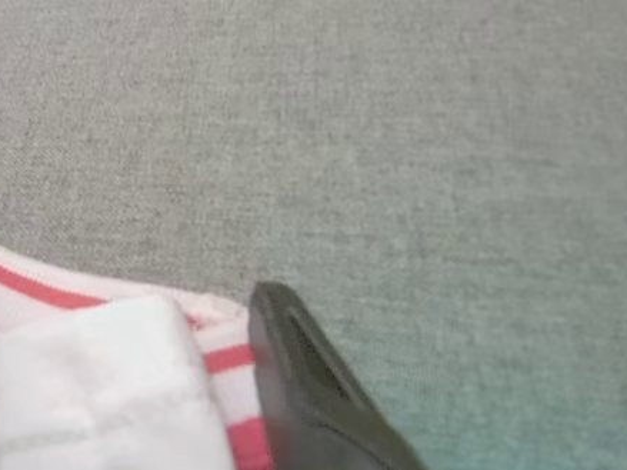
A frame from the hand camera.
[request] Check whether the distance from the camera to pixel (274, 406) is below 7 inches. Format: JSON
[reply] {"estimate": true}
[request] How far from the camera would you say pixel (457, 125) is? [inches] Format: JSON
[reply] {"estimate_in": 6.0}
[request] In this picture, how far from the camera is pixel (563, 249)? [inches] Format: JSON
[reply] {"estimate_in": 5.2}
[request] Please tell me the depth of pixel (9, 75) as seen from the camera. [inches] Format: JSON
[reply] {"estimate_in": 6.6}
